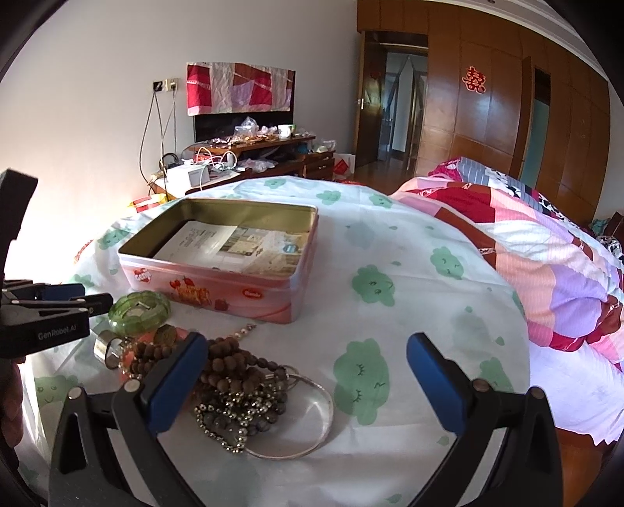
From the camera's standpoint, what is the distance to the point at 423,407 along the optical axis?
0.13 meters

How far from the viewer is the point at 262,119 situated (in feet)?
4.92

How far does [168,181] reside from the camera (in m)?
1.09

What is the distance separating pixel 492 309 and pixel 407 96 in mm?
5086

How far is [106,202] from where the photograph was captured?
101.1 cm

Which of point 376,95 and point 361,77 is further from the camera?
point 376,95

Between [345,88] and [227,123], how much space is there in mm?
1793

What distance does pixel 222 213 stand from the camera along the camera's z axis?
12.40 inches

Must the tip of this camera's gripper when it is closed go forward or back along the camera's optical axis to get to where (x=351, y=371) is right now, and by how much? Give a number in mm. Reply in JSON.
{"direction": "forward", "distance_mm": 32}

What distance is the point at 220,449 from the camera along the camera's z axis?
0.11m

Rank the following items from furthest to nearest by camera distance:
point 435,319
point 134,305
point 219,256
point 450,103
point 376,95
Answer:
1. point 376,95
2. point 450,103
3. point 219,256
4. point 435,319
5. point 134,305

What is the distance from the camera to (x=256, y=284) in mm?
175

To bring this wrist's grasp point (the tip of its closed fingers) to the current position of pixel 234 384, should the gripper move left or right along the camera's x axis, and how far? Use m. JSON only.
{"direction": "left", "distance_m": 0.039}

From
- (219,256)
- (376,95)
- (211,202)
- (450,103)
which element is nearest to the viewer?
(219,256)

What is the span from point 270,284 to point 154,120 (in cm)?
150.4

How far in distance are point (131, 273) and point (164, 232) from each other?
3.58 inches

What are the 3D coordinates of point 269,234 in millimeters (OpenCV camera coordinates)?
(-47, -41, 311)

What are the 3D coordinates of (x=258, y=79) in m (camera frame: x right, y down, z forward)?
(-0.322, -1.302, 1.272)

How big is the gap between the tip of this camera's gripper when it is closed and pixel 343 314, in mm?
83

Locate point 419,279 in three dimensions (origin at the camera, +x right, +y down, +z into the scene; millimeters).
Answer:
(127, 15, 244)

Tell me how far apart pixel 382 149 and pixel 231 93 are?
132.22 inches

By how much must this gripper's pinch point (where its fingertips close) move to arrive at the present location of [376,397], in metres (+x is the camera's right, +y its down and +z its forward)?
(0.048, 0.055, 0.013)

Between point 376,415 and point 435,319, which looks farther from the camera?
point 435,319

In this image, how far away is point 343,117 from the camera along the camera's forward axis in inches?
96.59

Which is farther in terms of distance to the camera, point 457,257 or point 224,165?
point 224,165

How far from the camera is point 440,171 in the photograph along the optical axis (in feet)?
3.43

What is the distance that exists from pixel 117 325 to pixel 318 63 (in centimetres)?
260.4
